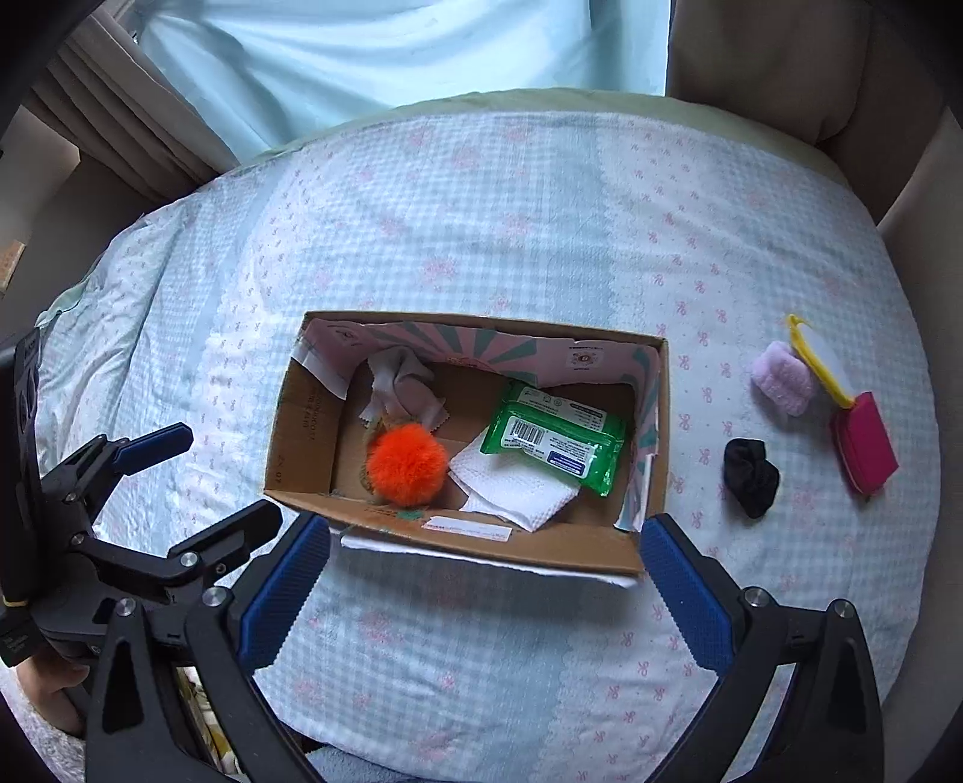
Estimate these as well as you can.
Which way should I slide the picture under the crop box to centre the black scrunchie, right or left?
Left
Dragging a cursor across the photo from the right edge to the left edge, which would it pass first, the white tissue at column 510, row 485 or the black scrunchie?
The black scrunchie
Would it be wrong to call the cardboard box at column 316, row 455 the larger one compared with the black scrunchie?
No
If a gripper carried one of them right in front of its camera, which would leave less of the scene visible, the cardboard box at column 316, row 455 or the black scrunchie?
The cardboard box
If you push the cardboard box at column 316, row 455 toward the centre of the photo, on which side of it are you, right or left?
Left
